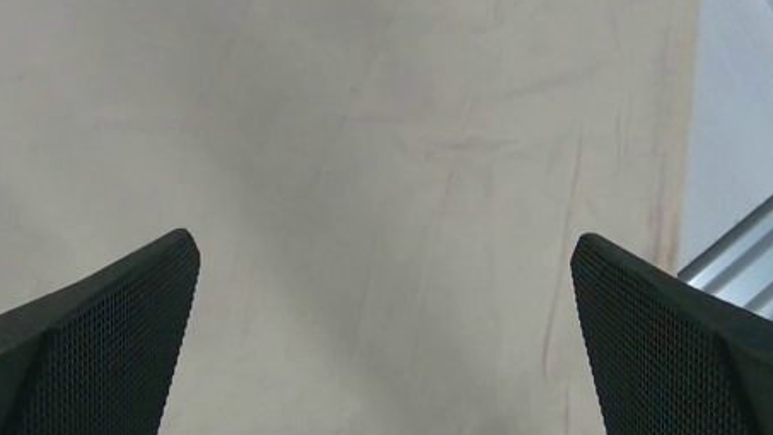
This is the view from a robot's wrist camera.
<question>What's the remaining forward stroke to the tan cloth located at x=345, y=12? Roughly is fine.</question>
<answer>I'd say 23 cm.</answer>
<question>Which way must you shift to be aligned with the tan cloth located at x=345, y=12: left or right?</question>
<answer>It's left for the tan cloth located at x=345, y=12.</answer>
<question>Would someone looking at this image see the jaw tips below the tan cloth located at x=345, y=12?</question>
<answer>Yes.</answer>
